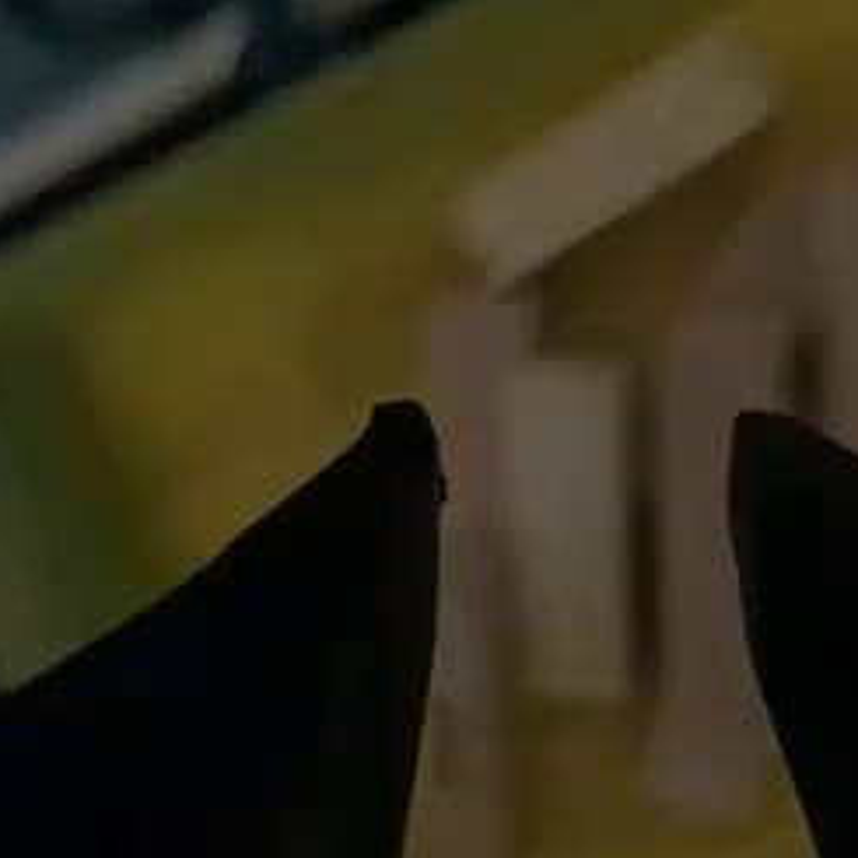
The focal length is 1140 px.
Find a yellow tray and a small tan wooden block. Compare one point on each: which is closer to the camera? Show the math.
Yellow tray: at (148, 365), depth ≈ 28.9 cm
Small tan wooden block: at (723, 365), depth ≈ 22.8 cm
Depths: 22.8 < 28.9
Closer to the camera: small tan wooden block
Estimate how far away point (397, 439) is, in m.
0.097
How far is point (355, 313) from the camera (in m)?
0.279
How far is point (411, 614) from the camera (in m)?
0.083
